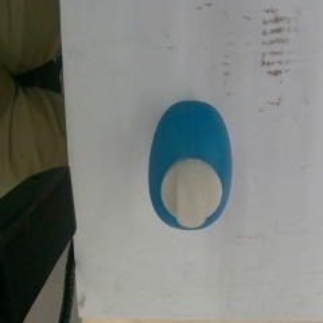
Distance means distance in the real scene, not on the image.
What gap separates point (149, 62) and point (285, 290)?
0.327 m

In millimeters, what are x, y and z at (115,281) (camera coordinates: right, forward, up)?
(-59, 377, -154)

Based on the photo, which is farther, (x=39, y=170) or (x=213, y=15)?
(x=39, y=170)

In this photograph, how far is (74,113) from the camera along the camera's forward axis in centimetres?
34.5

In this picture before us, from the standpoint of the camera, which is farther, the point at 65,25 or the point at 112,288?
the point at 112,288

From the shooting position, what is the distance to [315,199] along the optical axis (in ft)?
1.126

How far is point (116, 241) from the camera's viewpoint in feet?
1.207

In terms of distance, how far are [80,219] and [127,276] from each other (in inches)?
3.69

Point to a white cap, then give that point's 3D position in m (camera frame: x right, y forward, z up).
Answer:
(191, 193), at (0.016, 0.149, -0.016)

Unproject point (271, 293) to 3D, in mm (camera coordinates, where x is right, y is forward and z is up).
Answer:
(141, 367, -170)

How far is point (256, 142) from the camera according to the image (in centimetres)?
33.7

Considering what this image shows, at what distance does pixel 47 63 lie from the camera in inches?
20.50

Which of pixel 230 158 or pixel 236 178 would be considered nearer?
pixel 230 158

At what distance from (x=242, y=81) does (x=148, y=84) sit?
0.107 metres

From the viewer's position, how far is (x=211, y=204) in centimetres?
15.2

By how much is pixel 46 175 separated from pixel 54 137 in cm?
39.3

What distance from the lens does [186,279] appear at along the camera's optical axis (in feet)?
1.215

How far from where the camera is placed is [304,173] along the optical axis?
33.9 cm
